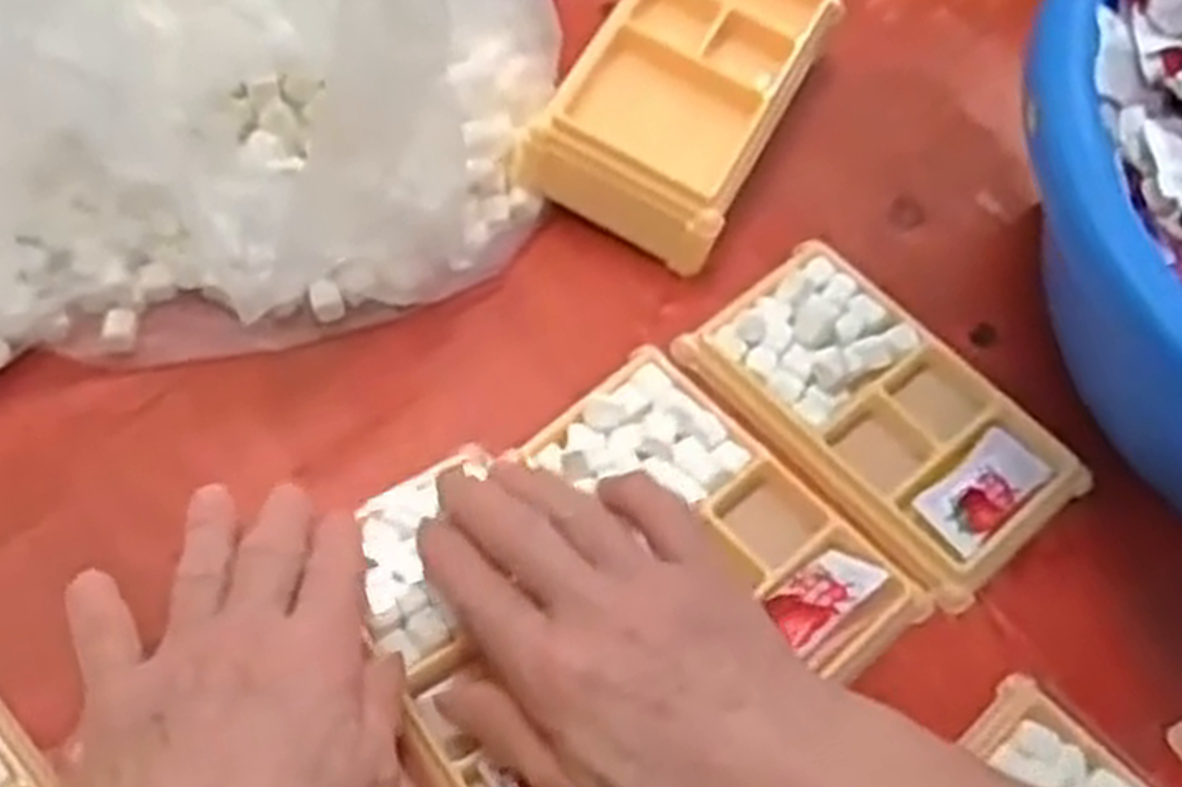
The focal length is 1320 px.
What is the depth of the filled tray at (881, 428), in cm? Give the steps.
Edge pixels: (748, 289), (1027, 543)
Physical size ≈ 13.9 cm
Apparent size = √((1027 − 748)² + (543 − 289)²) = 377 px
Distance = focal length × physical size ÷ apparent size = 1320 × 13.9 ÷ 377 = 48.7 cm
